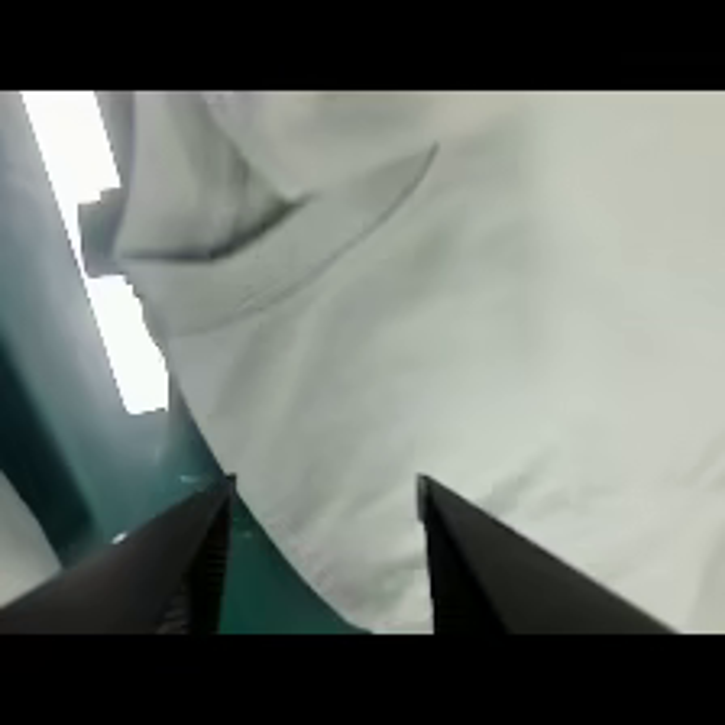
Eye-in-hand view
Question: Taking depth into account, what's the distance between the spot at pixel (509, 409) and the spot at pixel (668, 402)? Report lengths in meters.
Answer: ~0.07 meters

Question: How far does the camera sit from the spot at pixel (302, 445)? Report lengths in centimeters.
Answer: ~28 centimeters

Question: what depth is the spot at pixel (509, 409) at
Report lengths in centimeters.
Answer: ~30 centimeters

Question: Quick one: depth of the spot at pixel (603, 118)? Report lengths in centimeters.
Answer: ~25 centimeters

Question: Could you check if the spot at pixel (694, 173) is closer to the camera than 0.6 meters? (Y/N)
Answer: Y

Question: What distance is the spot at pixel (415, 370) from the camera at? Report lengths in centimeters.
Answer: ~28 centimeters

